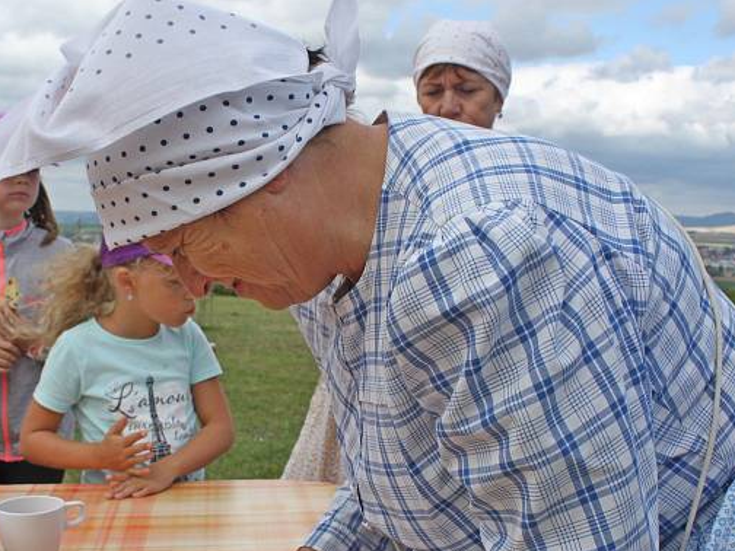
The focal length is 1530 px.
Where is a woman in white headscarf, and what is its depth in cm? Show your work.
Position in the image: (444, 94)
Edges: (304, 478), (483, 24)
Size in pixels = sqrt((483 - 304)^2 + (478 - 24)^2) = 488 px
Physical size: about 96.5 cm
Depth = focal length * physical size / size in pixels = 1530 * 96.5 / 488 = 302.6 cm
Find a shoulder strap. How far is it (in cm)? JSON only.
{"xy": [691, 515], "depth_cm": 142.7}
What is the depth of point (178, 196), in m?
1.416
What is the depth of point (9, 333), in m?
2.857
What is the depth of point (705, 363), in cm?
141.4
